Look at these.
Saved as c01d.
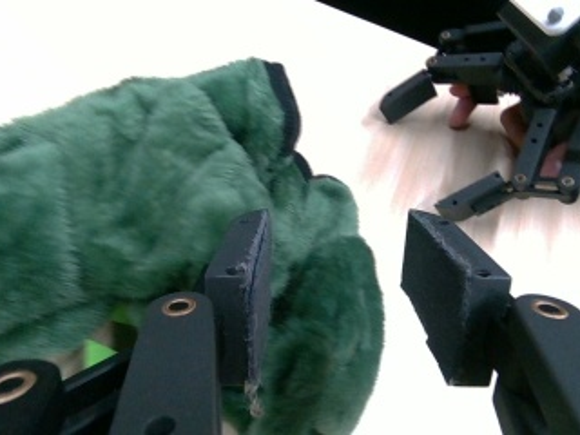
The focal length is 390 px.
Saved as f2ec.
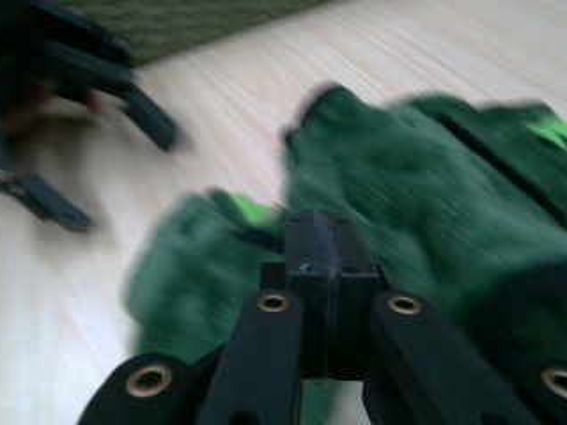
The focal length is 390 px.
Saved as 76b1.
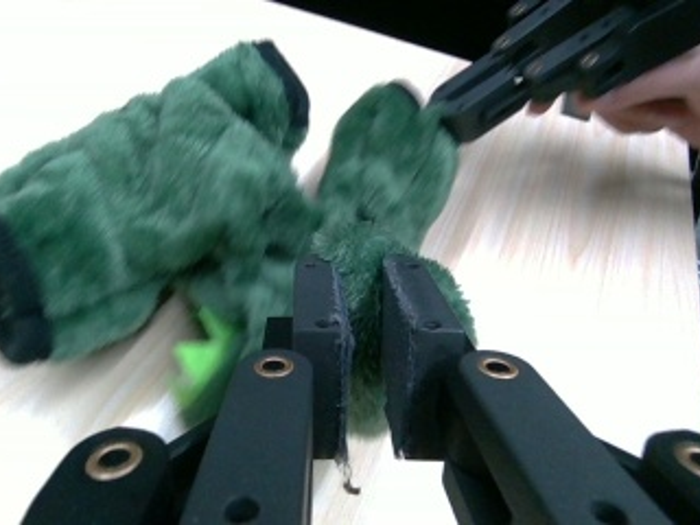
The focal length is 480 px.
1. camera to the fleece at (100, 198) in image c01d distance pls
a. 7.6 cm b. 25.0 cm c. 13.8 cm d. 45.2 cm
c
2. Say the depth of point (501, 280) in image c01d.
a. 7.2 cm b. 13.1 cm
a
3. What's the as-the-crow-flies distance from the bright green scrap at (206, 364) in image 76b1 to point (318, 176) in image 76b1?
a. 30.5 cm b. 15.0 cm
b
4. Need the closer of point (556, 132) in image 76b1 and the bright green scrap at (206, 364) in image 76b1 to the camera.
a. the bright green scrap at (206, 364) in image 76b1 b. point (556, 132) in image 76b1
a
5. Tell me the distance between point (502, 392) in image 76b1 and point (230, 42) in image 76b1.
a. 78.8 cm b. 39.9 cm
b
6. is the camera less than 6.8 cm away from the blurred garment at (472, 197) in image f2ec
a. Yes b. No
b
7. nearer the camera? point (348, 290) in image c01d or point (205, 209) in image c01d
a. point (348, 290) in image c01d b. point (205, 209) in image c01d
b
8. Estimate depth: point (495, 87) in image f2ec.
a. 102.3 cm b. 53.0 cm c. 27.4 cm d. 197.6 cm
c
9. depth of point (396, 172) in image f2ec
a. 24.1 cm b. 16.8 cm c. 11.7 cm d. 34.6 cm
b
